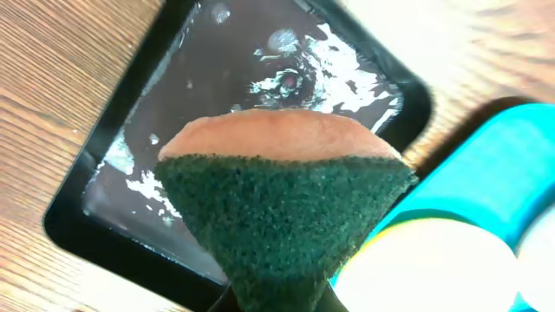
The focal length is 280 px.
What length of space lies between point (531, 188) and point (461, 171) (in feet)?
0.249

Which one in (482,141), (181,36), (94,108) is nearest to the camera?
(181,36)

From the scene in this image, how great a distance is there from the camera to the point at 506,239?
29.2 centimetres

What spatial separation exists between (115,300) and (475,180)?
0.390m

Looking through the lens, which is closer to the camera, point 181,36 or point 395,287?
point 181,36

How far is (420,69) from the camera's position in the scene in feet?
0.741

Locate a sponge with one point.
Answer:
(282,199)

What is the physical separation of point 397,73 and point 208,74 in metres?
0.142

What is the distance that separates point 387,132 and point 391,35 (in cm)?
7.5

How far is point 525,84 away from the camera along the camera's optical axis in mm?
233

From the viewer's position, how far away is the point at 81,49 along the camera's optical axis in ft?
0.689

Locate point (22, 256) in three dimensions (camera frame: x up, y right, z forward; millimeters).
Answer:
(-99, -254, 277)

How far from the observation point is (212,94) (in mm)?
223

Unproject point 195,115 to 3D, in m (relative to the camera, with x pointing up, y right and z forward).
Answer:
(0.033, -0.067, 0.228)

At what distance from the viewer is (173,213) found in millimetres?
263

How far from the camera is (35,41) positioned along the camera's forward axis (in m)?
0.207

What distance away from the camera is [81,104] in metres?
0.225

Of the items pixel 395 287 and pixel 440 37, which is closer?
pixel 440 37
